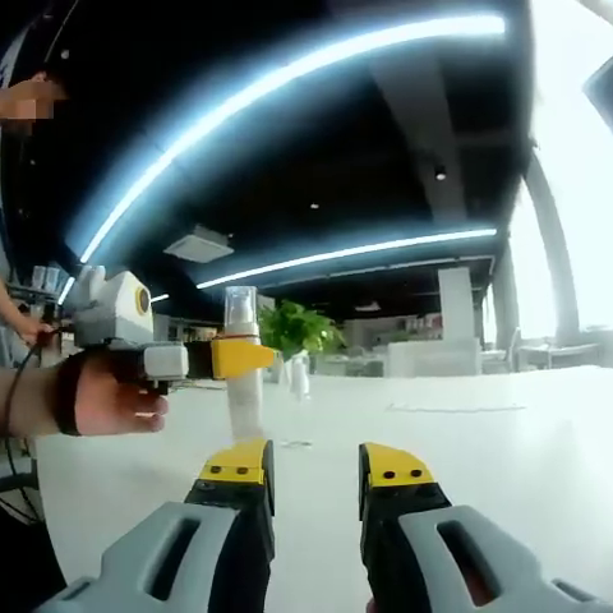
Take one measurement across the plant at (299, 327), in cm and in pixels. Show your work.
Physical size: about 16.5 cm
Opposite edges: (294, 303), (304, 348)
Size in the image = sqrt((304 - 294)^2 + (348 - 303)^2) = 46 px
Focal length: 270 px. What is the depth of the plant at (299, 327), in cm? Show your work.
Distance from the camera = focal length * physical size / size in the image = 270 * 16.5 / 46 = 96.8 cm
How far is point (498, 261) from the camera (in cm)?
410.1
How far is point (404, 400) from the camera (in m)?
0.621
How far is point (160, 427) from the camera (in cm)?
21.5
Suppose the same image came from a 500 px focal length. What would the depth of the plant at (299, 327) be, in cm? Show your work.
Distance from the camera = focal length * physical size / size in the image = 500 * 16.5 / 46 = 179.3 cm
